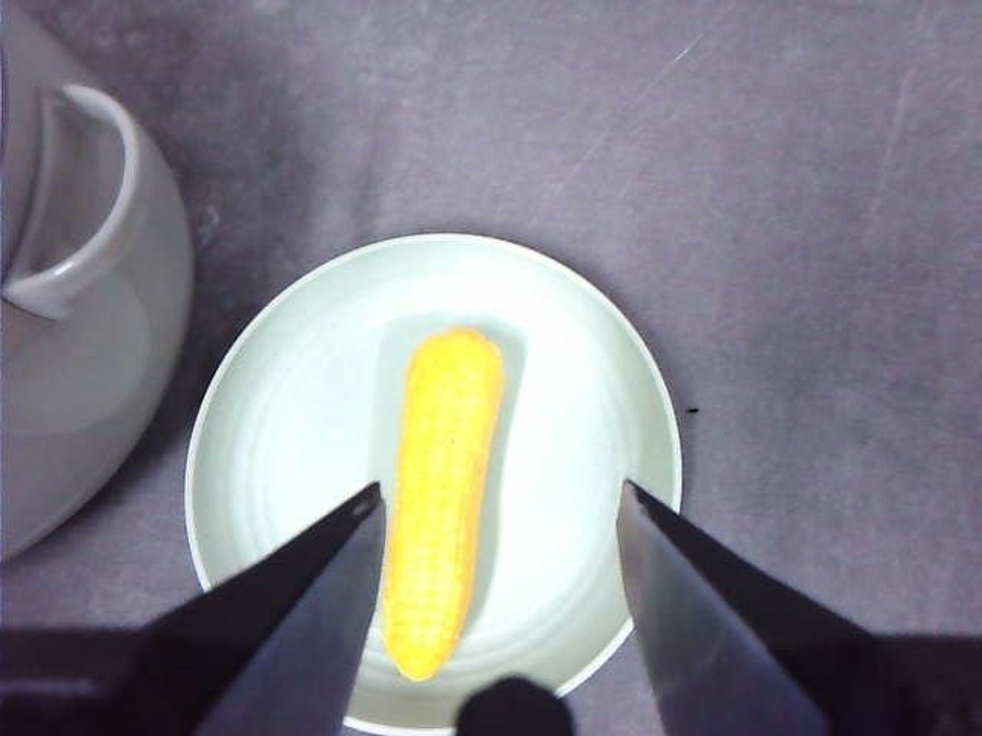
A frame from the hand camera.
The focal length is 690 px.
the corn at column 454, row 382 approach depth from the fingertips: 13cm
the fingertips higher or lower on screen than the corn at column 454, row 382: lower
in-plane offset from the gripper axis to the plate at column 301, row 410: 9cm left, 6cm down
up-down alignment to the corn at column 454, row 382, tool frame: 3cm down
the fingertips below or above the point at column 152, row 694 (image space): above
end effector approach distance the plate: 16cm
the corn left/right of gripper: left
